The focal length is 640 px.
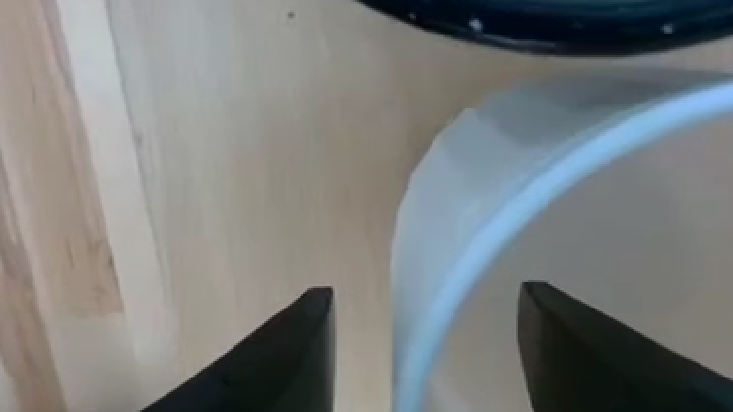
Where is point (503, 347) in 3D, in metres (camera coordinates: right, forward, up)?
(0.035, 0.161, -0.036)

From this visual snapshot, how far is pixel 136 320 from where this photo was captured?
328 mm

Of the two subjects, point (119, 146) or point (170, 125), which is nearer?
point (170, 125)

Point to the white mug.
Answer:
(714, 237)

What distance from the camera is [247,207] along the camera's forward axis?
0.524 ft

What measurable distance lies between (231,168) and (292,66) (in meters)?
0.029

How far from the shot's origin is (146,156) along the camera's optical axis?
0.516 ft

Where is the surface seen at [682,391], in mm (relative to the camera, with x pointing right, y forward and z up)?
(33, 67, -20)

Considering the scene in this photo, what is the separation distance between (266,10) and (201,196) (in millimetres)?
48

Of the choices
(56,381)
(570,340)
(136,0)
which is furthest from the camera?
(56,381)

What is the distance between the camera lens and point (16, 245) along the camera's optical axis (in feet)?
1.047

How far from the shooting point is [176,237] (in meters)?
0.162

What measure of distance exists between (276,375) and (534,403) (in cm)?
4.5

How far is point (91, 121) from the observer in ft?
0.995

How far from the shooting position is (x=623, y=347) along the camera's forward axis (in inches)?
3.09

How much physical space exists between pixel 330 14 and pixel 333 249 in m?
0.057

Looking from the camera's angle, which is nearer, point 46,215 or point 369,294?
point 369,294

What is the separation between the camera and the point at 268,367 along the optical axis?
7.4 centimetres
